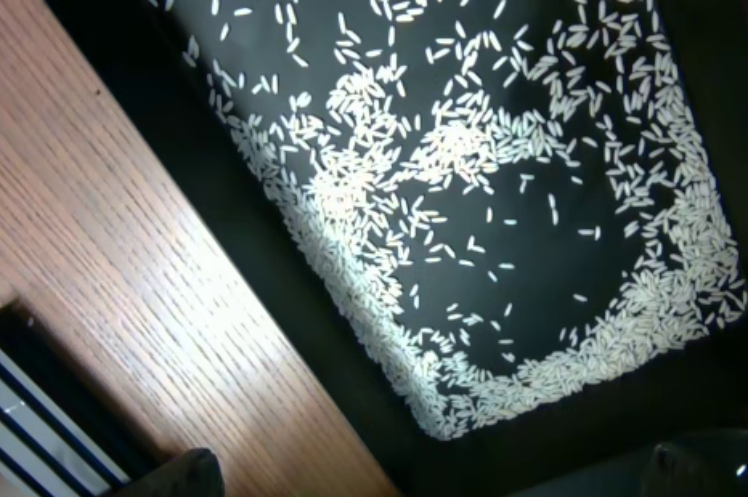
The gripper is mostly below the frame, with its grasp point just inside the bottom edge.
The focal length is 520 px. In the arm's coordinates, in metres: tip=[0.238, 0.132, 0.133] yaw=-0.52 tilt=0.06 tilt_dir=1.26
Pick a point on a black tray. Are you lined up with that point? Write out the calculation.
Black tray: at (745, 366)
Where the gripper would land: (438, 243)
Gap right in the image ≈ 0.133 m
Gap up in the image ≈ -0.047 m
Image right, in the arm's axes = (cos(yaw), sin(yaw)) = (cos(-0.52), sin(-0.52)) = (0.868, -0.497)
Image up, in the arm's axes = (-sin(yaw), cos(yaw)) = (0.497, 0.868)
Move = gap right × image right + gap up × image up = 0.133 × (0.868, -0.497) + (-0.047) × (0.497, 0.868) = (0.092, -0.107) m
Goal = tip + move = (0.238, 0.132) + (0.092, -0.107) = (0.330, 0.025) m
Length of the move = √(0.092² + (-0.107)²) = 0.141 m
Lined up (within 0.02 m)? 0.141 ≥ 0.02, so no
